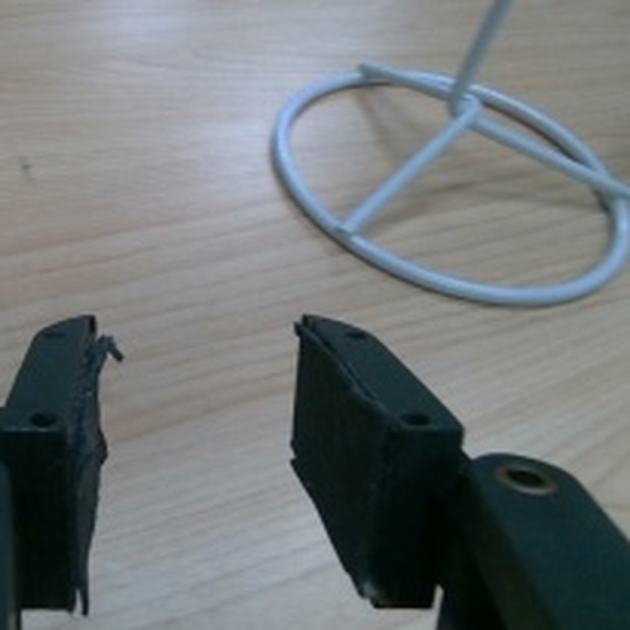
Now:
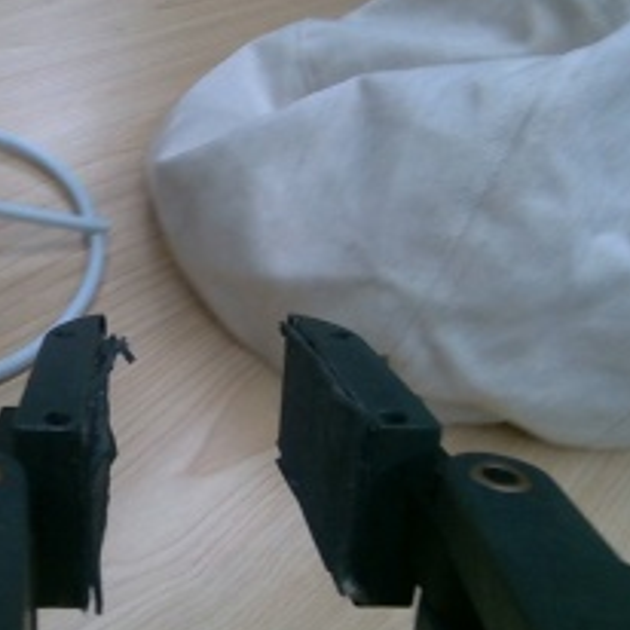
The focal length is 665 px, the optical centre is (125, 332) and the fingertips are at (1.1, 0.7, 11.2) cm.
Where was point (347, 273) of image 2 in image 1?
out of view
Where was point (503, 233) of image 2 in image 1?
out of view
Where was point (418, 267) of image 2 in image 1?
out of view
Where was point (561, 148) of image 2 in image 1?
out of view
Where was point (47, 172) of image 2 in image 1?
[551, 139]
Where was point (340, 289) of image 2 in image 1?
out of view
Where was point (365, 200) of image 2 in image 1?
out of view
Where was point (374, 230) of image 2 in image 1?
out of view
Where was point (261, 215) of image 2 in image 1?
out of view
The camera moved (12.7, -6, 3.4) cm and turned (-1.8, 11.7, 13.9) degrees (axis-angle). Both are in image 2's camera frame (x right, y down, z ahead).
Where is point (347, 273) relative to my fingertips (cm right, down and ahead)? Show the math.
Same point in image 1: out of view, so can't triangulate
Depth ≈ 18.7 cm
Right of the camera = (x − centre x) × depth / focal length = (347 − 125) × 18.7 / 665 = 6.2 cm
Down from the camera = (y − centre y) × depth / focal length = (273 − 332) × 18.7 / 665 = -1.7 cm
Offset = (right, down, depth) − fingertips = (6.2, -1.7, 18.7) − (1.1, 0.7, 11.2) = (5.1, -2.4, 7.5) cm
Between the fingers? no
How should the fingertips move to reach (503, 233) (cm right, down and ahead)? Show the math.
Same point in image 1: out of view, so can't triangulate
Depth ≈ 17.1 cm
Right of the camera = (x − centre x) × depth / focal length = (503 − 125) × 17.1 / 665 = 9.7 cm
Down from the camera = (y − centre y) × depth / focal length = (233 − 332) × 17.1 / 665 = -2.5 cm
Offset = (right, down, depth) − fingertips = (9.7, -2.5, 17.1) − (1.1, 0.7, 11.2) = (8.6, -3.2, 5.9) cm
Between the fingers? no
